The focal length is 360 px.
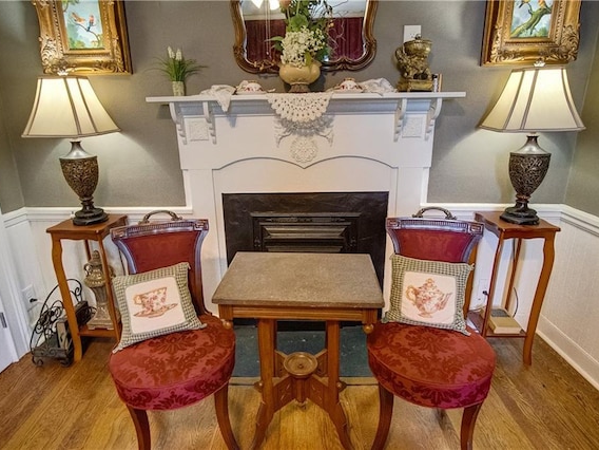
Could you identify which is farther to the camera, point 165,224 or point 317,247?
point 317,247

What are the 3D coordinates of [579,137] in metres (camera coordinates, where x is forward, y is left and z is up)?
(2.09, -1.57, 0.49)

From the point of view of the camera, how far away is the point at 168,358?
4.49 feet

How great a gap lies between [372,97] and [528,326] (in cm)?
153

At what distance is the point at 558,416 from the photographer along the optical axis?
5.72ft

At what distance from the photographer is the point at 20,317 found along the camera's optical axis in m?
2.14

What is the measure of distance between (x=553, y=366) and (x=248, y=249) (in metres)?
1.87

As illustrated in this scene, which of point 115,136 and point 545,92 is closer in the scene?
point 545,92

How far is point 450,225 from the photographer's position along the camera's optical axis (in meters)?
1.67

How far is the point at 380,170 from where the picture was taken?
2.16 m

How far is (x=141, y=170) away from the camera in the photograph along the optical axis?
2188 mm

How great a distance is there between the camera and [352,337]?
234cm

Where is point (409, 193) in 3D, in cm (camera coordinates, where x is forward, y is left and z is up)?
(218, -65, 19)

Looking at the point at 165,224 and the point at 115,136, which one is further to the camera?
the point at 115,136

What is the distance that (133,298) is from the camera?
4.92ft

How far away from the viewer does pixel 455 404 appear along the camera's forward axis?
1.29m

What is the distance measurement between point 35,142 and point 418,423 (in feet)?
8.56

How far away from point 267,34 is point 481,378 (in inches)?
74.5

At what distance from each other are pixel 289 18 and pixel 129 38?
0.92m

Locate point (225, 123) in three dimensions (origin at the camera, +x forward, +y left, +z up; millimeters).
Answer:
(2069, 428, 583)

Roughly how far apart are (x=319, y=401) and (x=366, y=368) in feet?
1.82
